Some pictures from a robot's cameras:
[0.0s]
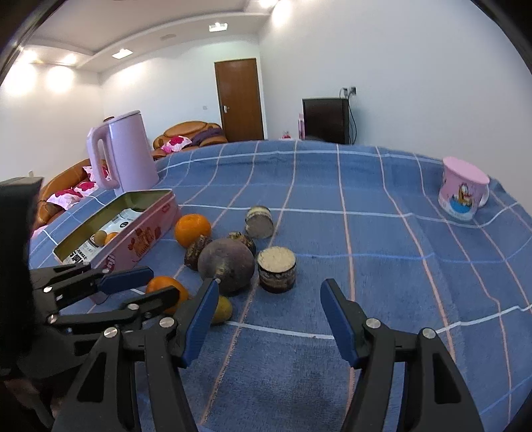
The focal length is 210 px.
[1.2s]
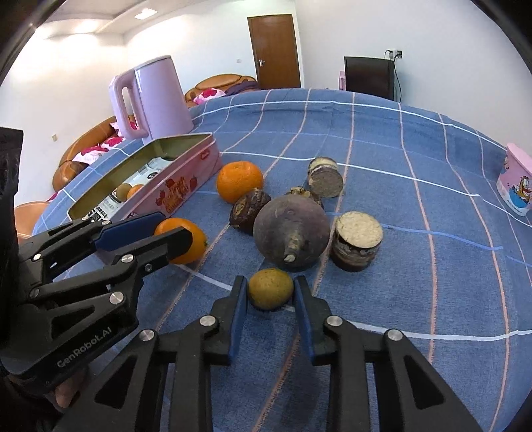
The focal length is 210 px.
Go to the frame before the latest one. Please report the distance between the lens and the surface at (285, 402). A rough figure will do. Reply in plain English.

Close to 0.09 m.

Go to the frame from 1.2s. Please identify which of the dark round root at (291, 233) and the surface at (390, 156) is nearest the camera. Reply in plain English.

The dark round root at (291, 233) is closer to the camera.

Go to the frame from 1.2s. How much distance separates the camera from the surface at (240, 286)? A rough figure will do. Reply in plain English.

Approximately 0.11 m.

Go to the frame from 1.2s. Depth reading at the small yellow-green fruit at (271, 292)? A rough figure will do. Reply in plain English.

0.11 m, roughly.

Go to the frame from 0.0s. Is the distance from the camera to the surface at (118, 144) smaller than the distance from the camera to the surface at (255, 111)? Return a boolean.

True

